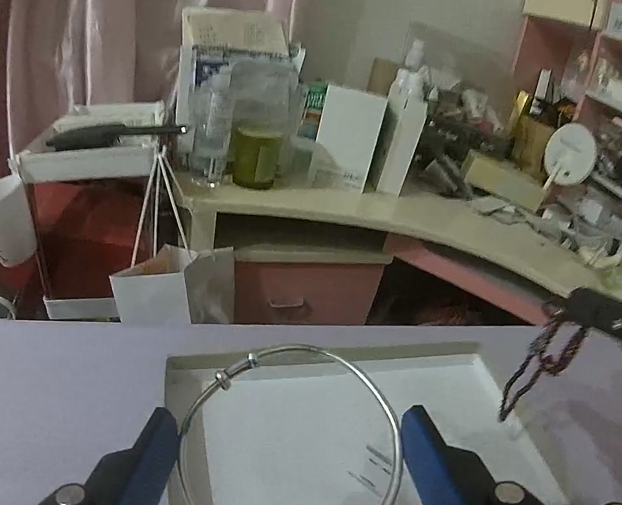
Prompt: Measure pixel x=230, y=294 to pixel x=387, y=157, straight line. (Unit: centimeters)
Response: 38.9 centimetres

Prompt: Determine the distance from pixel x=435, y=75 to pixel x=247, y=412. (Unit: centimeters)
Response: 90.7 centimetres

Prompt: Depth to pixel x=387, y=157, please. (Unit: centimeters)
Response: 76.0 centimetres

Prompt: distance from camera to pixel x=435, y=75? (Unit: centimeters)
Response: 90.0 centimetres

